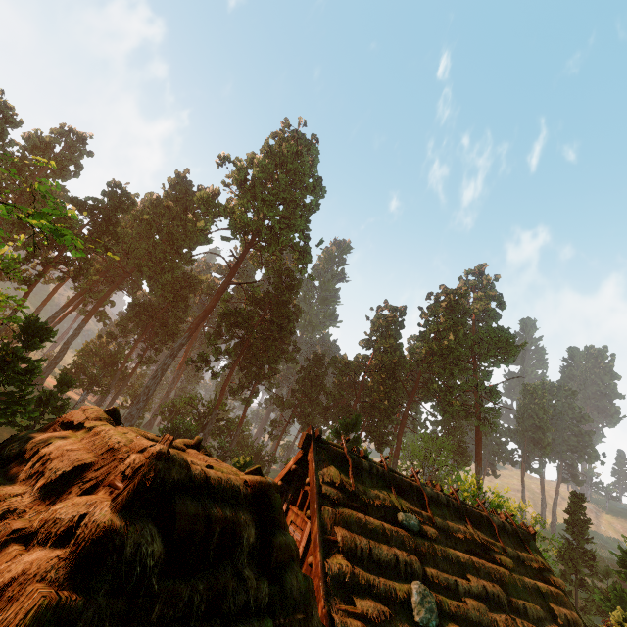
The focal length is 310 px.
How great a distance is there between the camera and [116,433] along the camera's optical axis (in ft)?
17.6

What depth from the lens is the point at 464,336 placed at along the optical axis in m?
53.8

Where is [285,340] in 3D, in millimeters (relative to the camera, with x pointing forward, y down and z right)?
(51562, 4431, -4592)

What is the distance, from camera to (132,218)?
46094 millimetres

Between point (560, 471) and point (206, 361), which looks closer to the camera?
point (206, 361)

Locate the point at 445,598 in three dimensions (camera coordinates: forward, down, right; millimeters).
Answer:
(9078, 8241, 3816)

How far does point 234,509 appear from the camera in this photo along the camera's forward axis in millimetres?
5207

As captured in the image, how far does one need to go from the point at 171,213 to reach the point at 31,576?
4971 centimetres

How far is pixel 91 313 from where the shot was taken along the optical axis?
4144cm

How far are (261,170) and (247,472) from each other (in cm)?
4841

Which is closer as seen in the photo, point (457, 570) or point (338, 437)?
point (457, 570)

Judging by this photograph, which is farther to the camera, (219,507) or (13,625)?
(219,507)

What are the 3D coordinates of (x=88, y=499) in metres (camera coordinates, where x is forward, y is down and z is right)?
(3.90, 2.31, -2.80)

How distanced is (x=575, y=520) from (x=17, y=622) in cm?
5966

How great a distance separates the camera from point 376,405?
46.8m

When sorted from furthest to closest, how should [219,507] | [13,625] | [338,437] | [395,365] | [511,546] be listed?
[395,365]
[338,437]
[511,546]
[219,507]
[13,625]

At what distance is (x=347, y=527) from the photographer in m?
9.10

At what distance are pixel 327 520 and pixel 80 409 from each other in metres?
7.03

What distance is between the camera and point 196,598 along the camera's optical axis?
401cm

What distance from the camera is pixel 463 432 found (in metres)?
60.5

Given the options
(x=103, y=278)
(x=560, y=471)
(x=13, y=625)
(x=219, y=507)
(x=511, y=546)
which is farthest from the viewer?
(x=560, y=471)

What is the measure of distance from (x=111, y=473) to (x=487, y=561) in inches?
534

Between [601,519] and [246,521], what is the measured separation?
116 meters
